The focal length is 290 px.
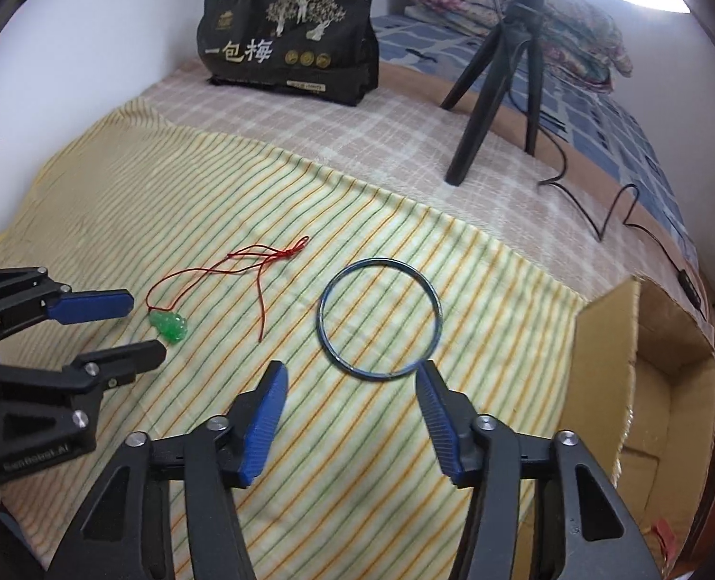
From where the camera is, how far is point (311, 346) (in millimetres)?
151

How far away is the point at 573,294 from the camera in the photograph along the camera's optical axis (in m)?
0.173

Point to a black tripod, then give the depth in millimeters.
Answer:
(495, 86), 169 millimeters

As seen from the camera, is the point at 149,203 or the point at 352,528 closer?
the point at 352,528

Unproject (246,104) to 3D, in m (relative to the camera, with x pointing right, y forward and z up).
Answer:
(-0.120, 0.256, 0.203)

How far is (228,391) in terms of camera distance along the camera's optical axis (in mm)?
136

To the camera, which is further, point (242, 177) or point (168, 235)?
point (242, 177)

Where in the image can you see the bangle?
[379, 318]

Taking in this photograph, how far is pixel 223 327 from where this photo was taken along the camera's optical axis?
15.1cm

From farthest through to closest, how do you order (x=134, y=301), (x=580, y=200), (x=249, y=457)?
(x=580, y=200) → (x=134, y=301) → (x=249, y=457)

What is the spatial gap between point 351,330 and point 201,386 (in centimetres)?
8.9

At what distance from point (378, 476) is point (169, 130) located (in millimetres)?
348

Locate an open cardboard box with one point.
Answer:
[643,379]

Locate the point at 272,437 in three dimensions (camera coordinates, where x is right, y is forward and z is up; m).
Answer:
(-0.029, 0.090, -0.051)

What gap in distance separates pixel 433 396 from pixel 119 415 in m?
0.176

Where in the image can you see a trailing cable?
(585, 212)

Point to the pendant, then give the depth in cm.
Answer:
(170, 326), 14.6 cm

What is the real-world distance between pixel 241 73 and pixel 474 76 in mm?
266

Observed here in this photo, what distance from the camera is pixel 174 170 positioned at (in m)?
0.203

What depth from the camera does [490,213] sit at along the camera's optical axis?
0.204 meters

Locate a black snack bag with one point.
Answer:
(289, 42)

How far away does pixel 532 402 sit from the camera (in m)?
0.141

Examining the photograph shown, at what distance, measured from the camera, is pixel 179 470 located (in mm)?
59
